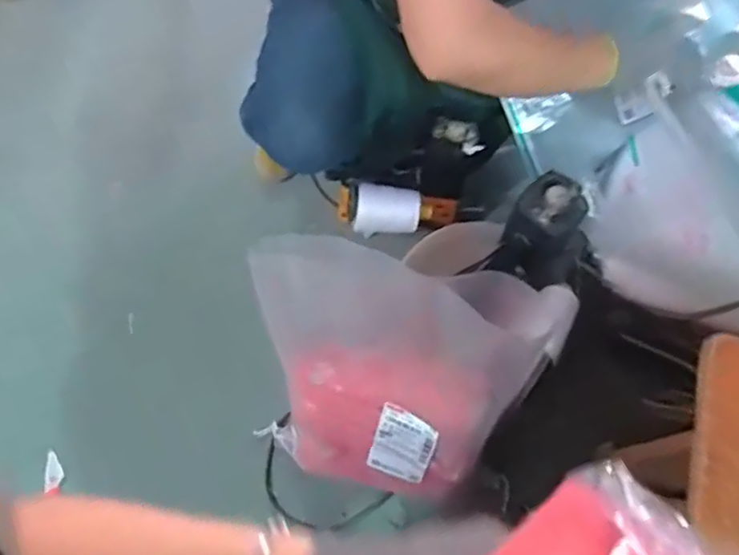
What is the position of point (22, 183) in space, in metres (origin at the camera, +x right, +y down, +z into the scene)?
(-0.657, -0.178, 1.166)

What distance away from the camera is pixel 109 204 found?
1.198 metres

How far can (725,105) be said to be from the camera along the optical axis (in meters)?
0.722

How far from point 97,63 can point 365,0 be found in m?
0.651

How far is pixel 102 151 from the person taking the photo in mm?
1186

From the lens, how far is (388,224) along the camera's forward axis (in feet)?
3.002

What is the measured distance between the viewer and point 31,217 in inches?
46.03

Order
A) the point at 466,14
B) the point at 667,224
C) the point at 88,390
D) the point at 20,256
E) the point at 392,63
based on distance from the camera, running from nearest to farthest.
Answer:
1. the point at 466,14
2. the point at 667,224
3. the point at 392,63
4. the point at 20,256
5. the point at 88,390

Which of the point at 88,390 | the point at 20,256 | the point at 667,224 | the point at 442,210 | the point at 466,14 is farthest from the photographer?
the point at 88,390

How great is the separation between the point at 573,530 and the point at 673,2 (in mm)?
792

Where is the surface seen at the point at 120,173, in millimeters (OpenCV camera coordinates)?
(-480, -200, 1190)

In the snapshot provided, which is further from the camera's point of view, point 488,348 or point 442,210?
point 442,210

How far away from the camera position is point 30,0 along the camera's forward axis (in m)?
1.274

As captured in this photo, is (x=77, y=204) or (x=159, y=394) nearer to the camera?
(x=77, y=204)

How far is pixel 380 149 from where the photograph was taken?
915 mm

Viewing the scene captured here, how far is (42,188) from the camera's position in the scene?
117.3 cm

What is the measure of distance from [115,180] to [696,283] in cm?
101.2

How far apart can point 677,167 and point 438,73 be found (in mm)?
329

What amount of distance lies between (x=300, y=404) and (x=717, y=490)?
0.502m

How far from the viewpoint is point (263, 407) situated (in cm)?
141.6

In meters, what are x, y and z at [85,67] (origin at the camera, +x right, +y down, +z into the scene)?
(-0.565, -0.417, 1.227)

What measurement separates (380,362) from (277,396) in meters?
0.768

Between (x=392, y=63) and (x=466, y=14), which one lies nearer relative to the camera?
(x=466, y=14)
